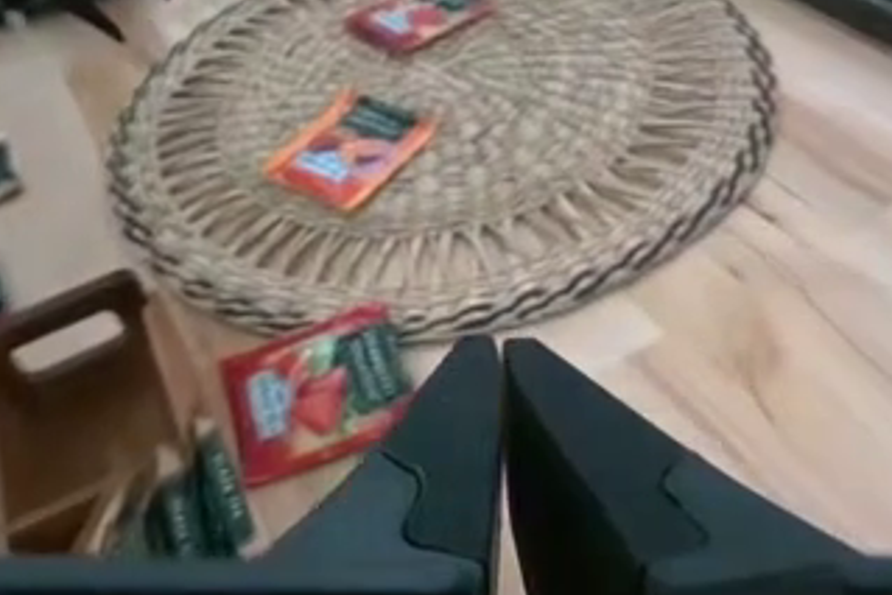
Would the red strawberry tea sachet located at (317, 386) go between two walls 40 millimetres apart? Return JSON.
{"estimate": false}
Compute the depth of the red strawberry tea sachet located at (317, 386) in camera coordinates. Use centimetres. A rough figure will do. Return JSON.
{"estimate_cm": 37}
